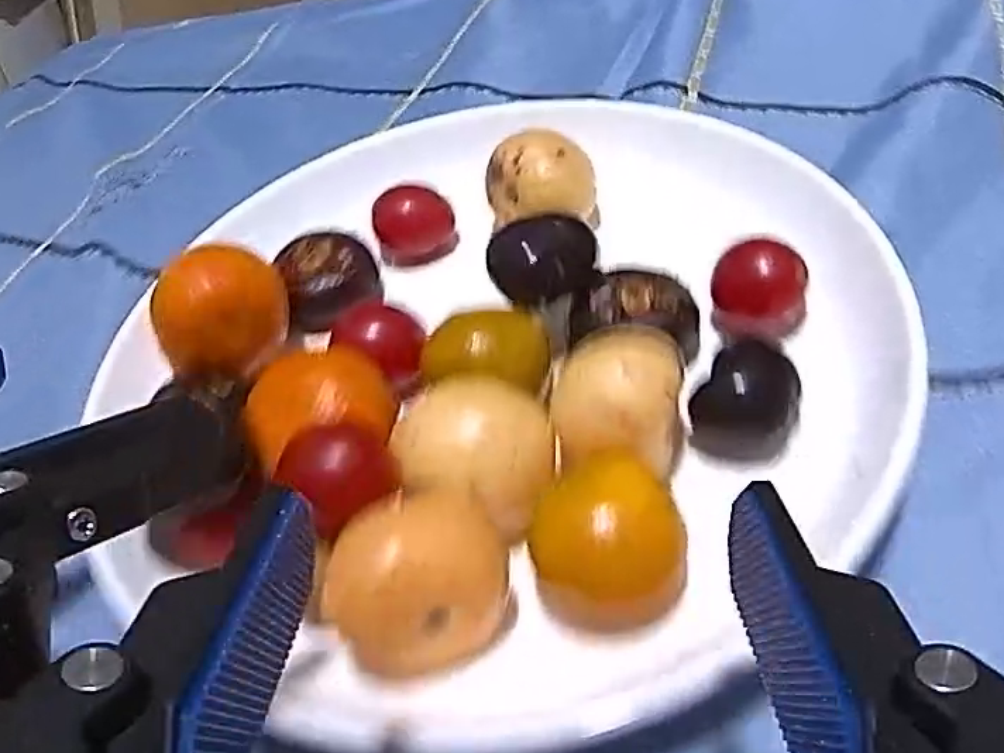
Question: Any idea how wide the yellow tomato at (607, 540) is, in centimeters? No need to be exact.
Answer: 4cm

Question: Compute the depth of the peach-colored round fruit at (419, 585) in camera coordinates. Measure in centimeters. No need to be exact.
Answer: 18cm

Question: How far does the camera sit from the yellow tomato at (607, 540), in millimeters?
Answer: 186mm

